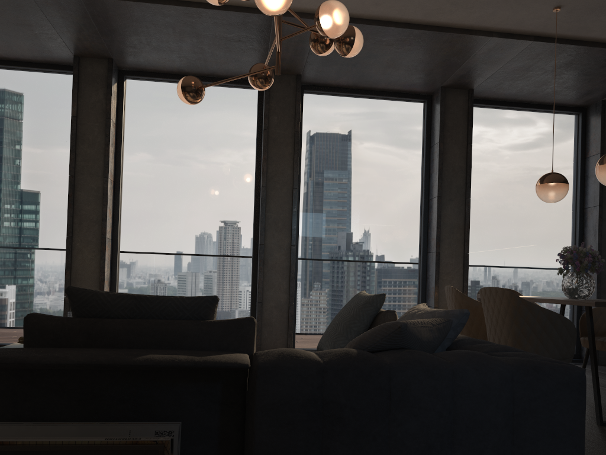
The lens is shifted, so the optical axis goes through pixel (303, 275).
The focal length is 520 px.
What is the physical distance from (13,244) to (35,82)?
1703 mm

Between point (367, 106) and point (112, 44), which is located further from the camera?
point (367, 106)

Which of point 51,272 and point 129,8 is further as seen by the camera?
point 51,272

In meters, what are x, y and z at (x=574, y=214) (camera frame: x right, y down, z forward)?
(3.22, -0.73, 6.21)

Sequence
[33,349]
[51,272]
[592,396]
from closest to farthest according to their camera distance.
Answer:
[33,349] → [592,396] → [51,272]

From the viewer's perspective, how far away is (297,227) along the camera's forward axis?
5.74m

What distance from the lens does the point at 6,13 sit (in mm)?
4422

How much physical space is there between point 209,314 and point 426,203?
453 cm

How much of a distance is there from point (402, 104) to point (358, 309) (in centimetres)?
373

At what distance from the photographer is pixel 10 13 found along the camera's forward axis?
4.41 m

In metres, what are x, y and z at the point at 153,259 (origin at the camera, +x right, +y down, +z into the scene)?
(-1.60, -0.17, 5.58)

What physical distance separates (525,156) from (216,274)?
151 inches

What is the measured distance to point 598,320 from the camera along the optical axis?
4.30 metres

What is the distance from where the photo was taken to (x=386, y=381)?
1641 millimetres

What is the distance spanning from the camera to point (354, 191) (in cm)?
587

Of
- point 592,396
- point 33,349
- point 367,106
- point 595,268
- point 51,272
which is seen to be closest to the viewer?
point 33,349

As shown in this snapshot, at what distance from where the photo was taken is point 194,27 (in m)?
4.55

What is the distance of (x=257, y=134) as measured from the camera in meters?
5.70

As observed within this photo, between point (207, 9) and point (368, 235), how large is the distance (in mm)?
2814

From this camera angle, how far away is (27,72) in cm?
543

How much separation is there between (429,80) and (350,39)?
256cm

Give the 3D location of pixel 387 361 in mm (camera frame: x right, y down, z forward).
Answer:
(273, 277, 1692)

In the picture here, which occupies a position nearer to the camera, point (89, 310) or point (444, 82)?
point (89, 310)
